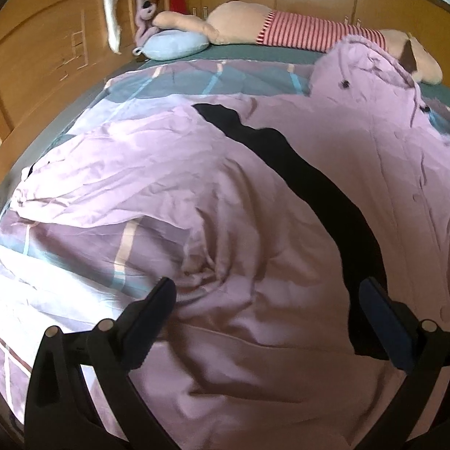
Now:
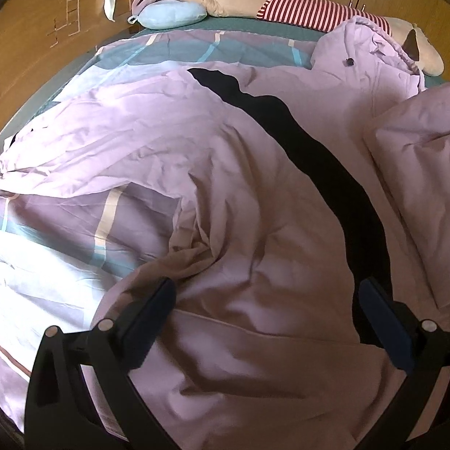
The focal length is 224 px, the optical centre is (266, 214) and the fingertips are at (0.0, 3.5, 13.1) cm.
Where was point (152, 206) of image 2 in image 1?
[166, 235]
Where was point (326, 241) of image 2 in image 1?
[323, 262]
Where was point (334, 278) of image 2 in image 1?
[329, 295]
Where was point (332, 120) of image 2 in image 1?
[329, 145]
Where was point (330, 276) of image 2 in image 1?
[325, 293]
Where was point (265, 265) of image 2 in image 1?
[264, 286]
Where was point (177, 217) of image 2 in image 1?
[187, 245]
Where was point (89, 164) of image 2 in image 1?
[105, 198]
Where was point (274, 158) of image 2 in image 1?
[273, 188]
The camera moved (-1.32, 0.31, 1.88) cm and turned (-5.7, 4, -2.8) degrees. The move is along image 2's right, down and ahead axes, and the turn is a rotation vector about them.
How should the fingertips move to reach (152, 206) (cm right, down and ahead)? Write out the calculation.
Same point in image 1: (166, 235)
Lens distortion: too large to triangulate
Estimated depth ≈ 18.5 cm
Right of the camera ≈ -10.3 cm
Down from the camera ≈ -0.8 cm
From the fingertips = (right, down, depth) - fingertips = (-10.3, -0.8, 18.5) - (0.0, 3.5, 13.1) = (-10.3, -4.3, 5.4) cm
Between the fingers? no
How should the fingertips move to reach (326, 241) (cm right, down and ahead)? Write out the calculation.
Same point in image 1: (323, 262)
Lens distortion: small
With the camera's turn undone = (323, 262) rotated by (5.7, -4, 2.8) degrees = (304, 241)
Parallax in x = 304 - 326 = -22 px
Pixels from centre = 304 - 266 = 38 px
Depth = (focal length × move right - pixels from centre × move ahead) / parallax = (224 × (-1.32) - 38 × 1.88) / (-22) = (-295.68 - 71.44) / (-22) = -367.12 / (-22) = 16.7 cm
Right of the camera ≈ 4.6 cm
Down from the camera ≈ 2.1 cm
From the fingertips = (right, down, depth) - fingertips = (4.6, 2.1, 16.7) - (0.0, 3.5, 13.1) = (4.6, -1.4, 3.6) cm
Between the fingers? no
